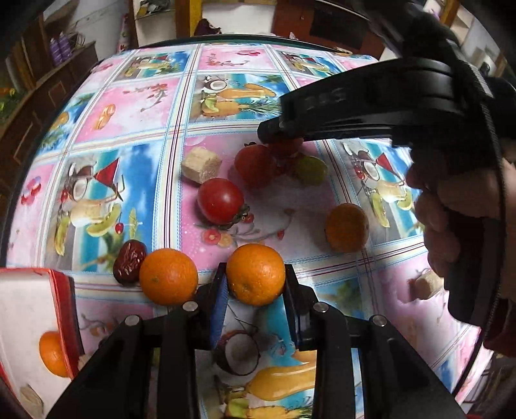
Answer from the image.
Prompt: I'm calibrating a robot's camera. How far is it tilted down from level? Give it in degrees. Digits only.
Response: 63

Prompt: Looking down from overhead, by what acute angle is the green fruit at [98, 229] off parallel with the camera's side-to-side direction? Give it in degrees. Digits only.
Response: 42

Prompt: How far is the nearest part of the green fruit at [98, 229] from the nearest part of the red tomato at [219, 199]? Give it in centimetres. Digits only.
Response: 6.8

